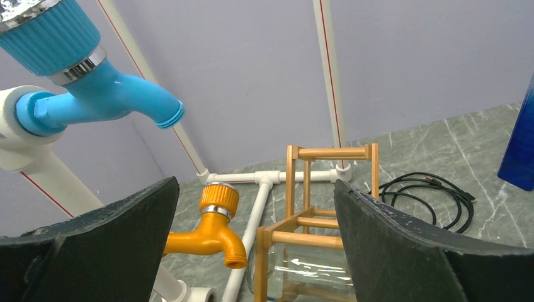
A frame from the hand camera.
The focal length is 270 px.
**To keep clear of the blue tap at column 49, row 34, should the operator jog the gripper to the left or right, as seen in the camera image? Answer in JSON.**
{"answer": "right"}

**To shift the view from the blue tap at column 49, row 34 toward the orange tap at column 212, row 239, should the camera pan left or right? Answer in JSON.**
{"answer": "right"}

**Scanning this photo from top to bottom, which of the orange tap at column 212, row 239 or the blue tap at column 49, row 34 do you reach last? Answer in JSON.**
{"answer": "the orange tap"}

**If a waterline drawn on the image rose steadily from its bottom edge, which of the orange tap at column 212, row 239 or the blue tap at column 49, row 34 would it reach first? Answer in JSON.**
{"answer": "the orange tap"}

